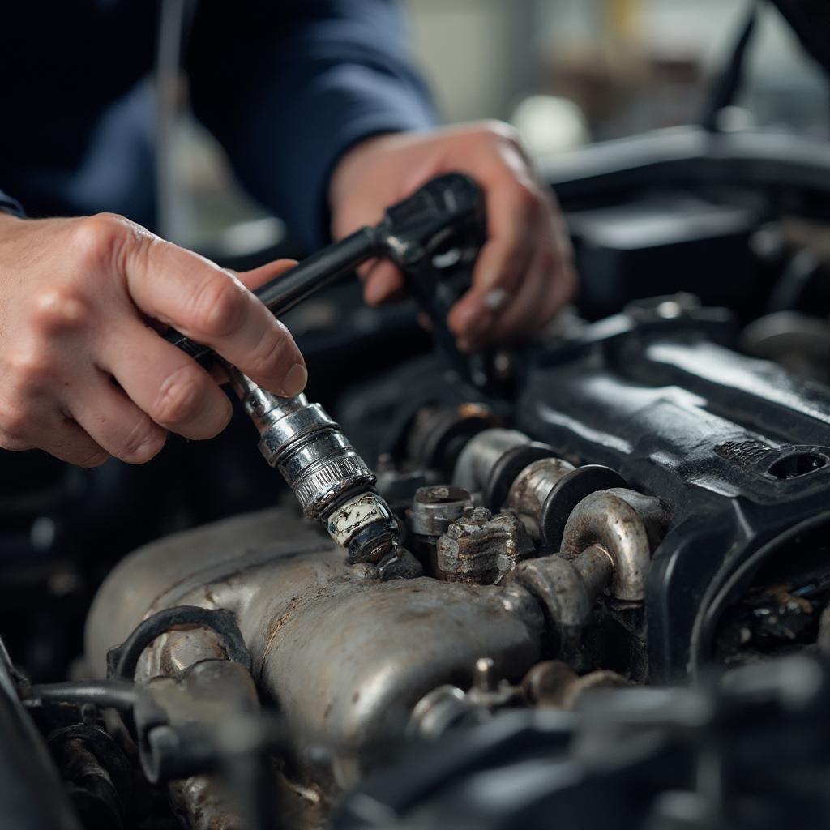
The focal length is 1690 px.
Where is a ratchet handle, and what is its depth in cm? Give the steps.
Position in the image: (412, 247)
Endpoints: (166, 337), (485, 235)
Span in pixels = √((485 - 166)² + (337 - 235)²) = 335 px
Actual span ≈ 19.5 cm
Depth = focal length · actual span / span in pixels = 1690 · 19.5 / 335 = 98.4 cm
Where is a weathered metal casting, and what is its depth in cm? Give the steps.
Position in the image: (322, 626)
Endpoints: (106, 580), (524, 669)
Span in pixels = √((524 - 106)² + (669 - 580)²) = 427 px
Actual span ≈ 19.6 cm
Depth = focal length · actual span / span in pixels = 1690 · 19.6 / 427 = 77.6 cm
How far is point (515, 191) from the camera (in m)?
1.057
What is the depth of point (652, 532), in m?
0.803
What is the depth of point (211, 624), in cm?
82.2
